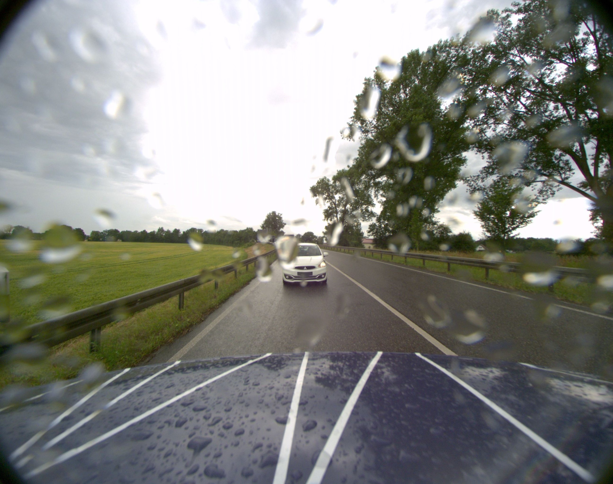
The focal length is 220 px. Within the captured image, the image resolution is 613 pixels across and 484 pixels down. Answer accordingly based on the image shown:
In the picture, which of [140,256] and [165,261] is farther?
[140,256]

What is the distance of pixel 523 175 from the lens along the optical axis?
26981 mm

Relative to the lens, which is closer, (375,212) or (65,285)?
(65,285)

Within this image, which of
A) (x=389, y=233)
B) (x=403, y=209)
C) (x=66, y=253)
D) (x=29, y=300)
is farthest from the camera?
(x=389, y=233)

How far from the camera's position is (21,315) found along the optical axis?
7.87 metres

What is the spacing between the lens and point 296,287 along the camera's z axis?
7.72 m

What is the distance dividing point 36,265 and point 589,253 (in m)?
58.9

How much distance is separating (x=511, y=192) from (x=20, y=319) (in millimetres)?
26545

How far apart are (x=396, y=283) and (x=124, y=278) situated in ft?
64.5

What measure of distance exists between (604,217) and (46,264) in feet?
203

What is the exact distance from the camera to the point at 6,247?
50.7 m

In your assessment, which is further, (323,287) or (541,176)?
(541,176)

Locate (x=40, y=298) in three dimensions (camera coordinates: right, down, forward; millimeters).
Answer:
(-13081, 2655, 10547)

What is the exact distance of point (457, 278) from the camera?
8.64 meters

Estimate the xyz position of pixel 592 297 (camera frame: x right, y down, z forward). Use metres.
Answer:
(7.56, 1.40, 5.73)

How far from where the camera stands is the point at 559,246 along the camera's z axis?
78.7 ft

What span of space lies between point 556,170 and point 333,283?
1313 inches

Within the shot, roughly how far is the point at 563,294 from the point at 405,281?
13.9ft

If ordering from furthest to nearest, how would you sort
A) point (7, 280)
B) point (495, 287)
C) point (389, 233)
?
1. point (389, 233)
2. point (7, 280)
3. point (495, 287)

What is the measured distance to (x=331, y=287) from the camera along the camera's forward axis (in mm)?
7700

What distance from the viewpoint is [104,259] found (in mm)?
32923

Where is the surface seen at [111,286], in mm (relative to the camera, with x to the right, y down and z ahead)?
(-12357, 2677, 13583)

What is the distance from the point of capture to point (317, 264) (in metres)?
7.83
